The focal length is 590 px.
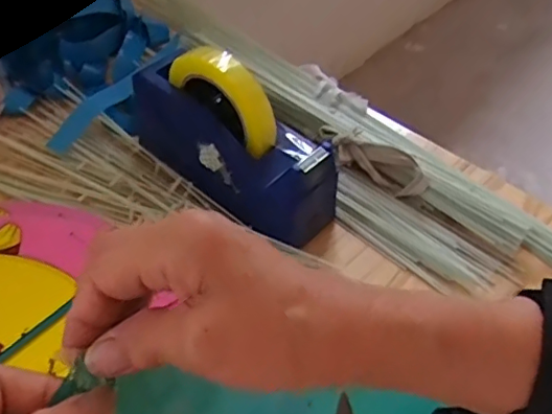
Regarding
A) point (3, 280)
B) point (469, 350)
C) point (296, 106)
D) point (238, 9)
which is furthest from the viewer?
point (238, 9)

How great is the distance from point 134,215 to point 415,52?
4.211 ft

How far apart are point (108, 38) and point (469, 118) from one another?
100.4 centimetres

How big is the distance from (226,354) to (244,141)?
31.0 cm

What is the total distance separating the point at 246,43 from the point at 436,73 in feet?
2.91

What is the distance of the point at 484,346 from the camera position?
0.22 metres

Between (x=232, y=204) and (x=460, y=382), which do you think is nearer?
(x=460, y=382)

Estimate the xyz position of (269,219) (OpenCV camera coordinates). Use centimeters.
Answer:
(-0.6, 1.0, 51.4)

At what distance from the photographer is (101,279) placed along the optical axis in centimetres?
24.2

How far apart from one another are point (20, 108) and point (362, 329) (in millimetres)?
515

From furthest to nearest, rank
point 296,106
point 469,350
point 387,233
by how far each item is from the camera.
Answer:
point 296,106
point 387,233
point 469,350

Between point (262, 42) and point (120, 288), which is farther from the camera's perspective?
point (262, 42)

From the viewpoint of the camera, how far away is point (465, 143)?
57.66 inches

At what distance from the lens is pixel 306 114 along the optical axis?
2.020 ft

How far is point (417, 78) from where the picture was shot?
1532mm

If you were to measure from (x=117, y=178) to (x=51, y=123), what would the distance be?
11.5cm

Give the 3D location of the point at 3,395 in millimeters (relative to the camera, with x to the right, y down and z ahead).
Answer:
(-108, 75, 234)

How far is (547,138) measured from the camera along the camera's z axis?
1341 millimetres

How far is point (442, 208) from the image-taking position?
55.4cm

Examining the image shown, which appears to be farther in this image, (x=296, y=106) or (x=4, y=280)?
(x=296, y=106)

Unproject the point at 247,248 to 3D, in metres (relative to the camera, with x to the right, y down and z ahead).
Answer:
(-0.011, 0.016, 0.234)

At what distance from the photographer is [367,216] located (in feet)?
1.80

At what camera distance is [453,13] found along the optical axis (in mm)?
1702
